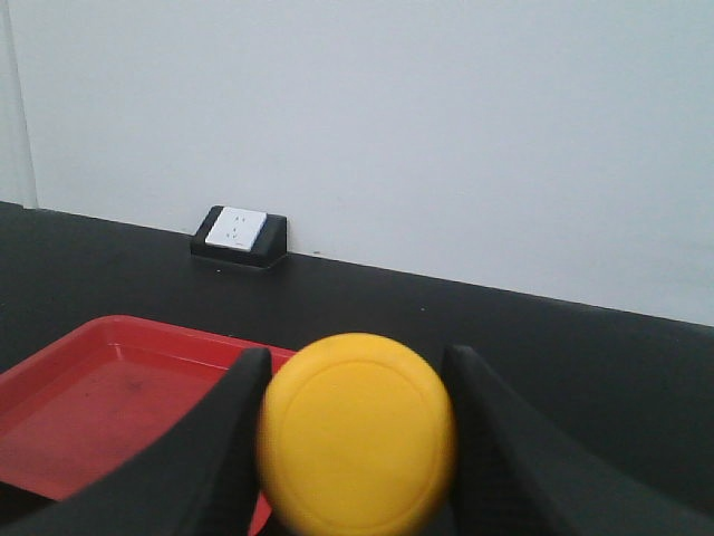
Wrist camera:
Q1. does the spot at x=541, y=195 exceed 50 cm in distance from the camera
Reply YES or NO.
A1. YES

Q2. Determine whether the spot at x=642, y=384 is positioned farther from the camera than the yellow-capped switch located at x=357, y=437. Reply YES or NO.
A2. YES

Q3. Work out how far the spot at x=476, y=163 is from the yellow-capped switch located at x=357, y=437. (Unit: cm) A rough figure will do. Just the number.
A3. 81

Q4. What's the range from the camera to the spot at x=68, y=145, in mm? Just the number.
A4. 1101

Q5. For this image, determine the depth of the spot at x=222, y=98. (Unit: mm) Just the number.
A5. 962

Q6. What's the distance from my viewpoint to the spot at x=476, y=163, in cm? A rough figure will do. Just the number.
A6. 86

